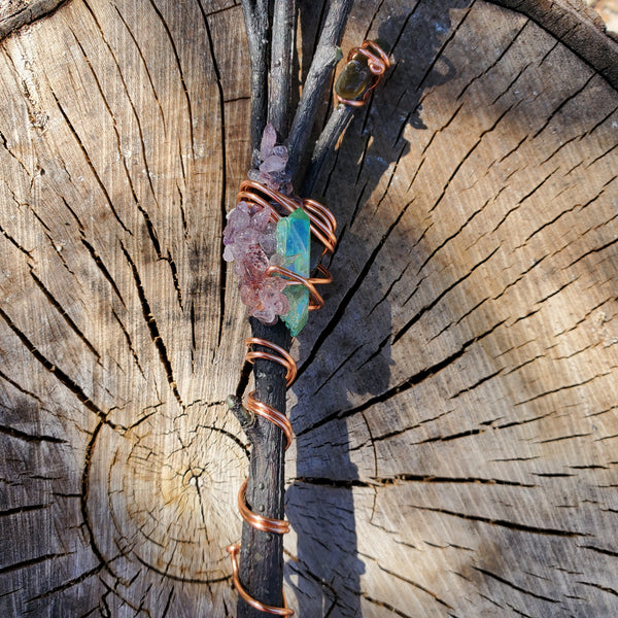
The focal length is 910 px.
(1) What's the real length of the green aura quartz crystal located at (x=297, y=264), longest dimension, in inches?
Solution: 1.3 in
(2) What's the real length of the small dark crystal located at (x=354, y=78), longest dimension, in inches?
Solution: 0.5 in
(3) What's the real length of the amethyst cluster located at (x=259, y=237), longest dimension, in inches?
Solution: 2.1 in
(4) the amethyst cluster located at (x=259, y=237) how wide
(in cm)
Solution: 1.5 cm
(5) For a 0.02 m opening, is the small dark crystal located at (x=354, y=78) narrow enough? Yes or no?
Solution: yes
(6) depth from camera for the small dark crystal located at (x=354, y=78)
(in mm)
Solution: 266 mm
